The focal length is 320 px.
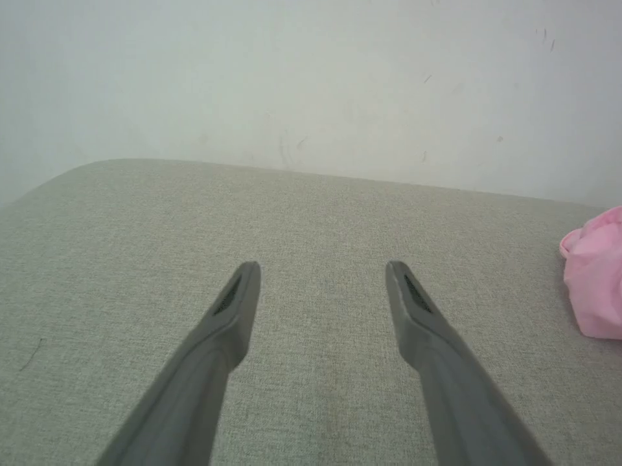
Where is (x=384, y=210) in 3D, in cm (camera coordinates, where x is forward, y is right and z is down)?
(35.7, 8.3, -2.6)

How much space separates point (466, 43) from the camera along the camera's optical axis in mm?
481

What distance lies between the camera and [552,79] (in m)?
0.489

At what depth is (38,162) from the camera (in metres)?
0.695

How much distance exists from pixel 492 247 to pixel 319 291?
185 millimetres

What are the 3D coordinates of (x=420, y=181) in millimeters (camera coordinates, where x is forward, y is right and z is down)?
(614, 214, -101)

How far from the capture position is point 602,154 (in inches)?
21.16

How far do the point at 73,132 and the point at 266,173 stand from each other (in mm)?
459

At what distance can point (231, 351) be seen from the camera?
8.3 centimetres

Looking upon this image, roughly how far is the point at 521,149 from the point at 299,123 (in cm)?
41.2

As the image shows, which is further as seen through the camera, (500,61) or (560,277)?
(500,61)

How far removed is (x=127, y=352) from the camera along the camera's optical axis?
201mm

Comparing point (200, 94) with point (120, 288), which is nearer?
point (120, 288)

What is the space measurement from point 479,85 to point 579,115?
0.625 ft

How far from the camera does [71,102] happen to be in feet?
2.010

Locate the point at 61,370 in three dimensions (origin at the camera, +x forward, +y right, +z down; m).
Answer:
(0.192, -0.150, 0.083)

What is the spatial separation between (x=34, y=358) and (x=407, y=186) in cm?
41.4

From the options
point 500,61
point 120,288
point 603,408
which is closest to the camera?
point 603,408

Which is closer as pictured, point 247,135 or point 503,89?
point 503,89

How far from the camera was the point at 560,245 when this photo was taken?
0.290 m

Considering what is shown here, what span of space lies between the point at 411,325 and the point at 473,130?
0.578 m

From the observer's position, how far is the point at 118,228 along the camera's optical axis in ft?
1.020

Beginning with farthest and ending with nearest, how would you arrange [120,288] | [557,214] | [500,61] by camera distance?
1. [500,61]
2. [557,214]
3. [120,288]
